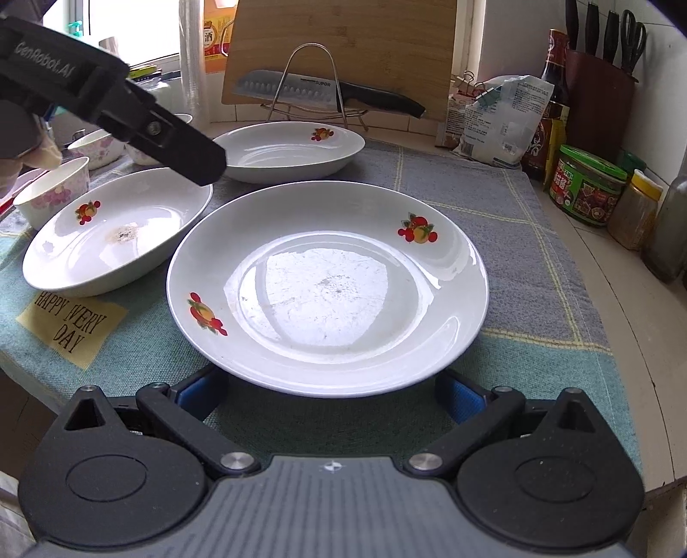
What distance separates the point at (480,75) from the camera? A rough figure will do. Don't use digits. Forty centimetres
Of the point at (222,191) and the point at (366,308), which is a longer way from the camera? The point at (222,191)
From the camera's viewpoint, is the point at (500,252) closer in than the point at (402,27)? Yep
Depth of the point at (75,251) from the viewer? A rough figure will do. Don't use digits. Twenty-two centimetres
Estimate depth: the point at (201,40). A rough figure will do. Don't use digits. Thirty-nine centimetres
